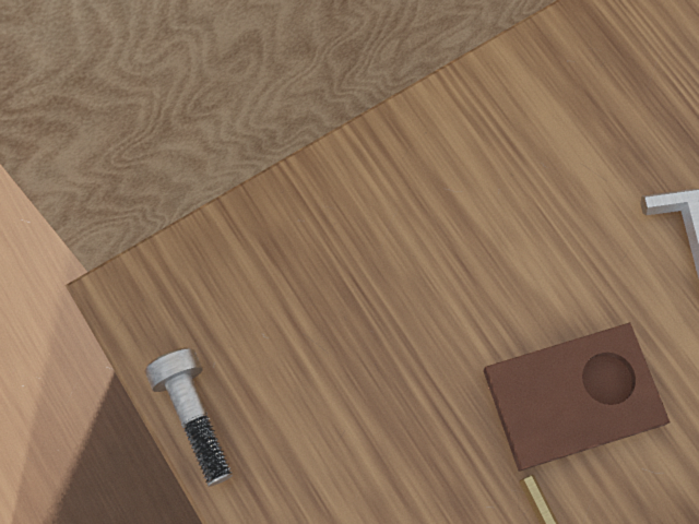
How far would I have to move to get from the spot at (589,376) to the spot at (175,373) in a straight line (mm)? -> about 176 millimetres
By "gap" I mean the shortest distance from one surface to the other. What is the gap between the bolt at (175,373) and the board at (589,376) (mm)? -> about 114 millimetres
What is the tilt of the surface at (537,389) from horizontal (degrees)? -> about 0 deg
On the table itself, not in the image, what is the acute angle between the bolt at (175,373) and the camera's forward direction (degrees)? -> about 25 deg
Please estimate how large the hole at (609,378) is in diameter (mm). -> about 23 millimetres
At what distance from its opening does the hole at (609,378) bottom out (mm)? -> about 6 millimetres
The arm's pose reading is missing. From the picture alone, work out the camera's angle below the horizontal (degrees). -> about 72 deg
